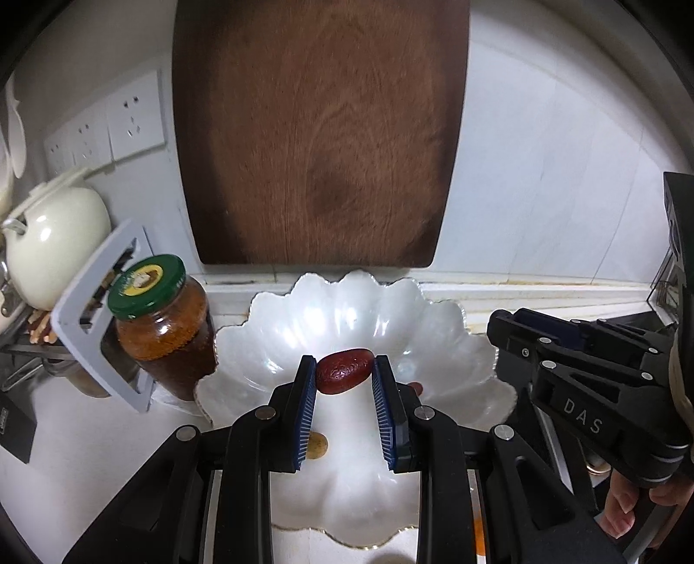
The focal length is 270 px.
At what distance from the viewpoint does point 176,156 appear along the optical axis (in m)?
0.217

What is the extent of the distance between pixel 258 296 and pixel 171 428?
18.4 centimetres

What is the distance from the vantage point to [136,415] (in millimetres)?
222

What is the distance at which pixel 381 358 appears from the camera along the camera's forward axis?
12.0 centimetres

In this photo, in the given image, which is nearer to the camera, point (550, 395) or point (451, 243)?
point (550, 395)

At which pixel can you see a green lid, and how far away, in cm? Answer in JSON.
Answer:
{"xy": [149, 288], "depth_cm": 17.6}

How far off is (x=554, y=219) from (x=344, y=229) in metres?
0.305

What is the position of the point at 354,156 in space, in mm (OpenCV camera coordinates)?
(9, -122, 213)

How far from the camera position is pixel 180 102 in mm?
161

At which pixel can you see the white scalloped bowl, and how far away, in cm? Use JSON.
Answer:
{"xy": [268, 337], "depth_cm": 27.7}

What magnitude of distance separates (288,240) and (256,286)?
10.2 cm

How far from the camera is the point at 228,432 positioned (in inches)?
2.72

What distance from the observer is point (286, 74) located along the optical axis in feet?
0.526

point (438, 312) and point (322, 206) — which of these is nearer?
point (322, 206)

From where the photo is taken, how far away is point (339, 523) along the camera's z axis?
0.511 feet

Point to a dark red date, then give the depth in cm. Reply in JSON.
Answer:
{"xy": [345, 372], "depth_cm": 11.8}

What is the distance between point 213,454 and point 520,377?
0.348 meters

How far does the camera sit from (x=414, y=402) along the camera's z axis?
8.4cm

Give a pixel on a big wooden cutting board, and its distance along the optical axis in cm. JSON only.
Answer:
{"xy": [316, 129], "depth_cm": 19.5}

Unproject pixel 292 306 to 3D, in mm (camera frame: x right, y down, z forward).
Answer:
(-58, 14, 299)

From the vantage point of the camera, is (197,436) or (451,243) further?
(451,243)
